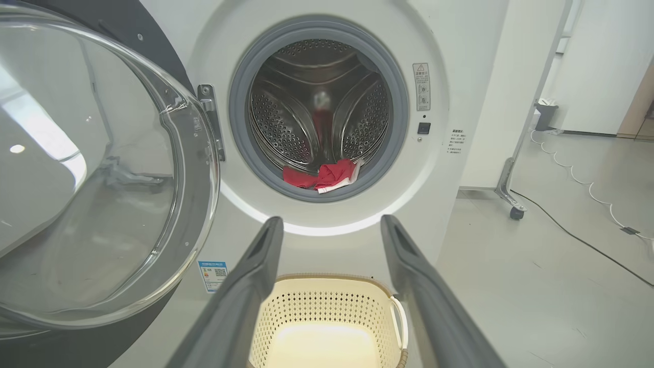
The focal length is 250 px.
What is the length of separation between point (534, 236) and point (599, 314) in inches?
14.00

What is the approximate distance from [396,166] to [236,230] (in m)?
0.361

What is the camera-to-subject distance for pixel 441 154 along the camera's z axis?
1.544ft

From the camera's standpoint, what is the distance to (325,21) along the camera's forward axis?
0.381 m

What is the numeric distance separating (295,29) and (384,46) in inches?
5.66

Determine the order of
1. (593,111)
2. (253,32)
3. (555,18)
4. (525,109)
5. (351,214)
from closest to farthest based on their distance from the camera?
(253,32) < (351,214) < (555,18) < (525,109) < (593,111)

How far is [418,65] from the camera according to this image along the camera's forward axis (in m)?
0.408

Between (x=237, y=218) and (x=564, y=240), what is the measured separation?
1.176 metres

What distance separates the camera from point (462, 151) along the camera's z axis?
0.467m

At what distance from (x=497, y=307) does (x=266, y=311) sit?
596 millimetres

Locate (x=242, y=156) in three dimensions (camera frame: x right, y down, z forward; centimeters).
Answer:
(-16.3, -7.7, 48.6)

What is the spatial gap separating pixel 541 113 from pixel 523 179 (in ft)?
5.483

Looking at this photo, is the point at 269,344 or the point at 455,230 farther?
the point at 455,230

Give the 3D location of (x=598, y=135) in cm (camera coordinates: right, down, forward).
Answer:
(294.9, -65.7, 259.1)

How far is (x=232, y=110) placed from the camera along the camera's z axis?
45.0 centimetres

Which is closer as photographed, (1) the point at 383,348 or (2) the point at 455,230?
(1) the point at 383,348

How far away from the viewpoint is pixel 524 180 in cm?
143.5

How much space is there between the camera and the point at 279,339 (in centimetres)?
55.0

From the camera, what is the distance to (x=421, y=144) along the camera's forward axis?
48.0cm

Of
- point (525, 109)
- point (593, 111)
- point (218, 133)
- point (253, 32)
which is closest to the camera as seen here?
point (253, 32)

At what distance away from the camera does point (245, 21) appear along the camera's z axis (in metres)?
0.387

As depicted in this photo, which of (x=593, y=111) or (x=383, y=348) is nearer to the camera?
(x=383, y=348)

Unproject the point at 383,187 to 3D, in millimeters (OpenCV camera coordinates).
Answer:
(118, -18, 524)
